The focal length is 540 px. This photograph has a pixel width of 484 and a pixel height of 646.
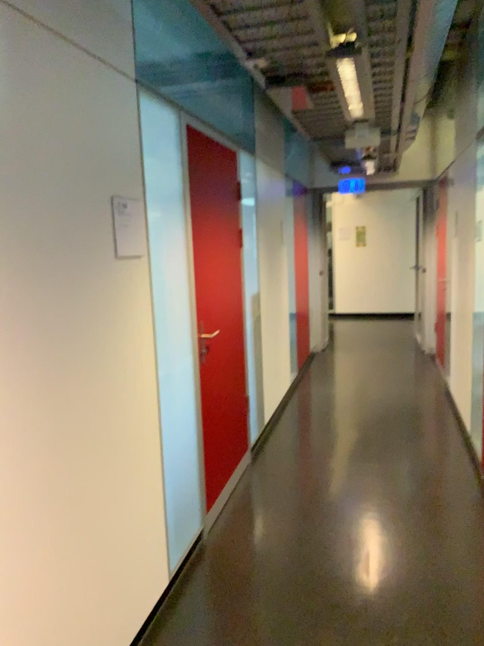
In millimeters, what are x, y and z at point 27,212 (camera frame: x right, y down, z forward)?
(-561, -273, 1423)

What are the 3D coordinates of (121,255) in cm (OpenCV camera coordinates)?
(-43, -22, 195)

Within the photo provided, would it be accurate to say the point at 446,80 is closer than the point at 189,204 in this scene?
No

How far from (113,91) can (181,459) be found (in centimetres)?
162

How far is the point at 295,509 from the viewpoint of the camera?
3072 millimetres

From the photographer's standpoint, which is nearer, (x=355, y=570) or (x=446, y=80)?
(x=355, y=570)

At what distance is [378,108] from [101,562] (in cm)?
290

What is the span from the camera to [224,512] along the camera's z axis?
308cm

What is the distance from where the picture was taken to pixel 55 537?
1.55 meters

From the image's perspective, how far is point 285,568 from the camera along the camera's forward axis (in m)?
2.52

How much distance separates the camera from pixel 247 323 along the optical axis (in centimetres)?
374

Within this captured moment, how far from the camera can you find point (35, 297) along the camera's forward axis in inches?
57.3

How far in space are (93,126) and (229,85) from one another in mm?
2358

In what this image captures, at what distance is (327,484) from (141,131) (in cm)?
236

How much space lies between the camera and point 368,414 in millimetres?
4680

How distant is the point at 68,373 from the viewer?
5.29 feet

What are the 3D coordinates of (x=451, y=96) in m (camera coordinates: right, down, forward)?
(1.76, -1.84, 4.52)

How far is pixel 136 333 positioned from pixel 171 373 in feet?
1.43

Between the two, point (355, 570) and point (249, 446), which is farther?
point (249, 446)

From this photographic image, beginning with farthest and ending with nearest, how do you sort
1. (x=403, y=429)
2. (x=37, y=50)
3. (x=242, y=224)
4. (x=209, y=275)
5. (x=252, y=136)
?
(x=403, y=429), (x=252, y=136), (x=242, y=224), (x=209, y=275), (x=37, y=50)

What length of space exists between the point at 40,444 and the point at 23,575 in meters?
0.33

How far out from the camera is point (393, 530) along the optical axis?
9.24 ft

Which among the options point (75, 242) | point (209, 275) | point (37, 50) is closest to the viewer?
point (37, 50)
